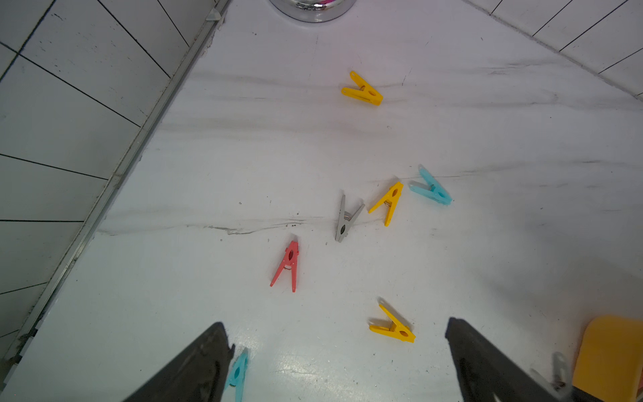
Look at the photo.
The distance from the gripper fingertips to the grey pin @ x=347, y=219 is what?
197 mm
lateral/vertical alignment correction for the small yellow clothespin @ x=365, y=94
48 mm right, 71 mm up
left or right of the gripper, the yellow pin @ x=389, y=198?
right
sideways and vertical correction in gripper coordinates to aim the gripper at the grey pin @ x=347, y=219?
23 mm right, 63 mm down
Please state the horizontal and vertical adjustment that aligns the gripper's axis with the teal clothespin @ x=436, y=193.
142 mm right, 38 mm down
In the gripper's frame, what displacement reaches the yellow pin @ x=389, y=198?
78 mm right, 40 mm down, 197 mm forward
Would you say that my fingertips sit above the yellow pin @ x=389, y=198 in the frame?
no
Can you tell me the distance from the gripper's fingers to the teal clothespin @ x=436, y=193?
254 mm
